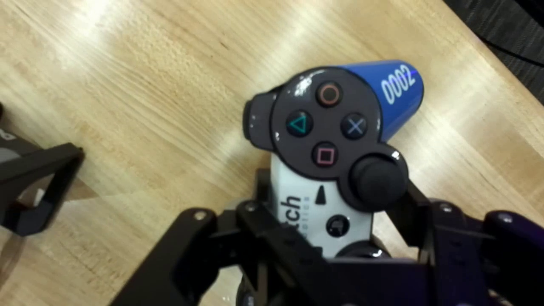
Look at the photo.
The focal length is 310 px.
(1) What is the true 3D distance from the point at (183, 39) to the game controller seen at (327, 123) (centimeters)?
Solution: Approximately 11.4 cm.
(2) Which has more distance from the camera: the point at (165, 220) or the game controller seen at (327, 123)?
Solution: the point at (165, 220)
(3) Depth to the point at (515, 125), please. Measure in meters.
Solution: Somewhere near 0.202 m.
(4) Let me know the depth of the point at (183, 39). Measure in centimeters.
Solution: The point at (183, 39) sits about 19.2 cm away.
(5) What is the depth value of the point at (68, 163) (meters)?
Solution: About 0.191 m.
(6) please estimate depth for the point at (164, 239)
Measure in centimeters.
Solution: It's about 10.0 cm away.
